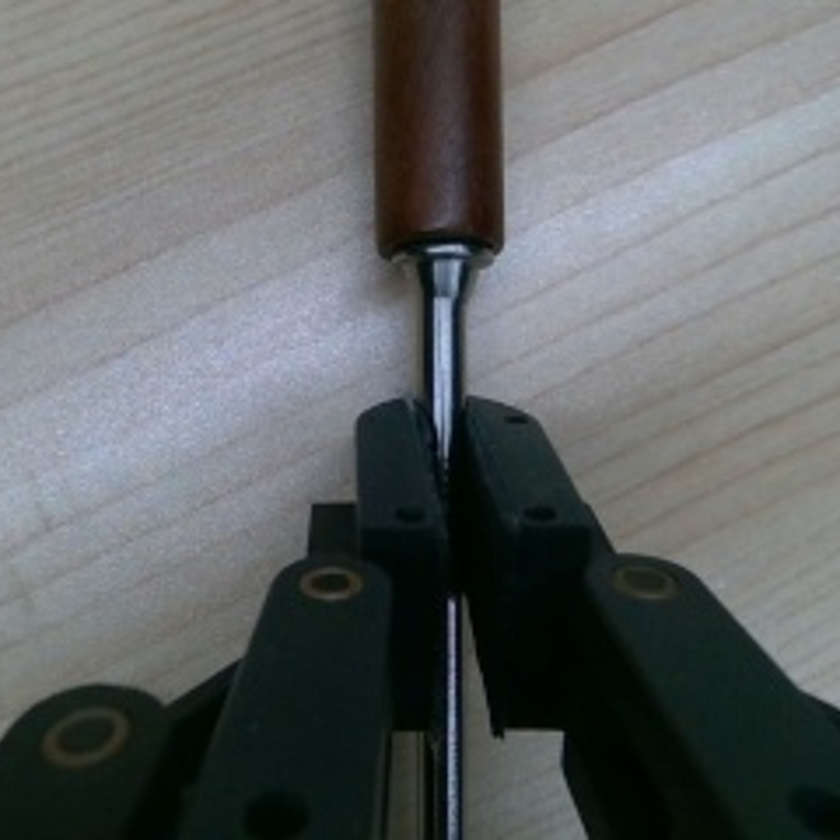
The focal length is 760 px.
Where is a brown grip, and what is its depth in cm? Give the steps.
Location: (439, 159)
Edge pixels: (376, 129), (498, 129)
Size in the image = 498 - 376 = 122 px
Physical size ≈ 1.4 cm
Distance = focal length × physical size / size in the image = 760 × 1.4 / 122 = 8.7 cm
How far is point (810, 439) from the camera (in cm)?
11.6
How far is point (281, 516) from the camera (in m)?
0.114
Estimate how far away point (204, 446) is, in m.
0.114
